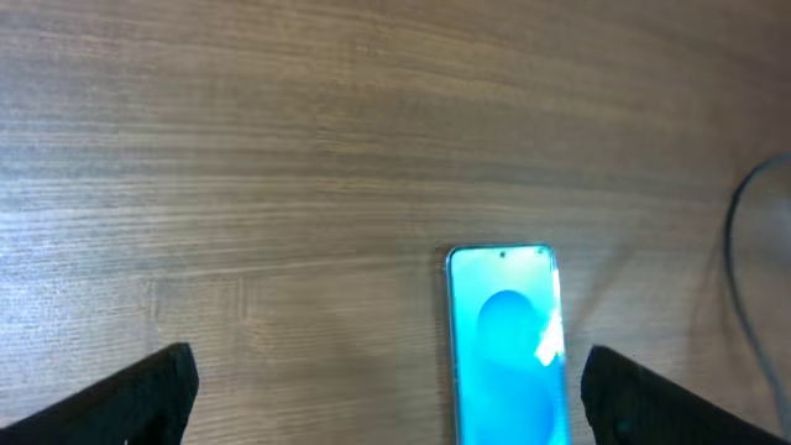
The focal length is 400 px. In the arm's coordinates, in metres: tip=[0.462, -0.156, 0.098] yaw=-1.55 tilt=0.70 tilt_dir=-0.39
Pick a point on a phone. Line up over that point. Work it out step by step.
Phone: pixel (503, 284)
Where the gripper would land: (321, 328)
Error right in the image ≈ 0.100 m
Error up in the image ≈ 0.023 m
Image right, in the arm's axes = (cos(yaw), sin(yaw)) = (cos(-1.55), sin(-1.55)) = (0.021, -1.000)
Image up, in the arm's axes = (-sin(yaw), cos(yaw)) = (1.000, 0.021)
Move = error right × image right + error up × image up = 0.100 × (0.021, -1.000) + 0.023 × (1.000, 0.021) = (0.025, -0.100) m
Target = tip + move = (0.462, -0.156) + (0.025, -0.100) = (0.487, -0.256) m
Distance to move = √(0.025² + (-0.100)²) = 0.103 m
Lined up before moving (within 0.02 m)? 0.103 ≥ 0.02, so no
